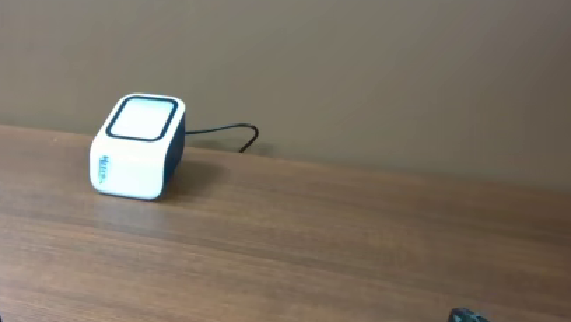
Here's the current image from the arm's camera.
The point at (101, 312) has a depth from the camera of 33.9 centimeters.
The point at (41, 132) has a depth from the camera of 65.8 centimeters.
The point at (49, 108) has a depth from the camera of 67.1 centimeters.
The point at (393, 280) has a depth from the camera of 42.1 centimeters.
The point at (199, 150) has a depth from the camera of 64.7 centimeters.
